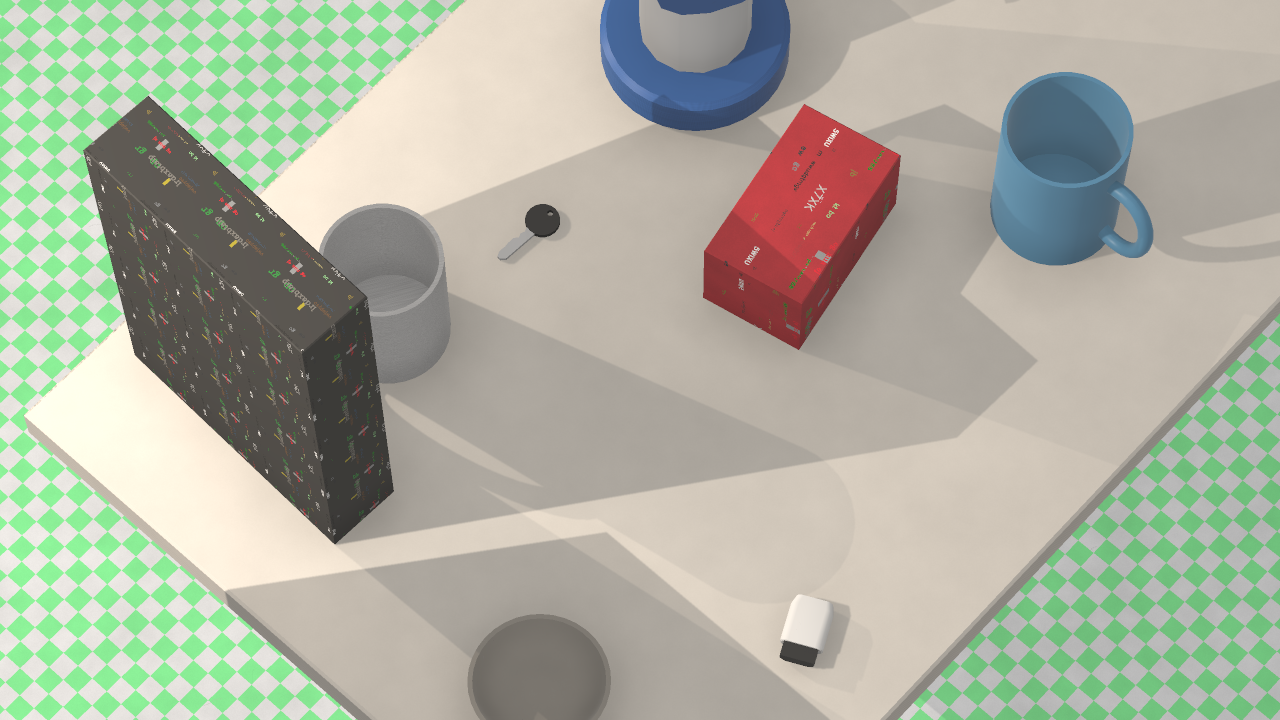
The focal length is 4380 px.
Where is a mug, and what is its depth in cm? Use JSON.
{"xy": [395, 284], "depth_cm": 280.6}
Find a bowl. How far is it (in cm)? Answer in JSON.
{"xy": [539, 672], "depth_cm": 269.2}
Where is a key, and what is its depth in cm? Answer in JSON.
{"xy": [534, 227], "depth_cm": 282.4}
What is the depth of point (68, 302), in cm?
363.3
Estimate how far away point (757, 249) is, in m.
2.744
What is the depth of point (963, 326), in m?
2.797
